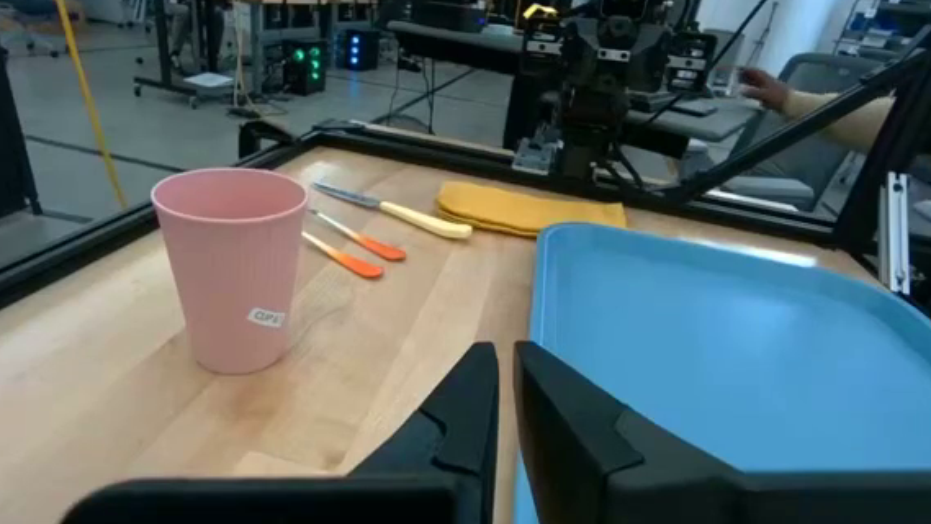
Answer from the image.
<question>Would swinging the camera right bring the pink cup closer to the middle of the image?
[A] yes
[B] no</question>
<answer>B</answer>
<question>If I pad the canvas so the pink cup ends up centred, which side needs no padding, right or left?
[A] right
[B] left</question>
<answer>A</answer>
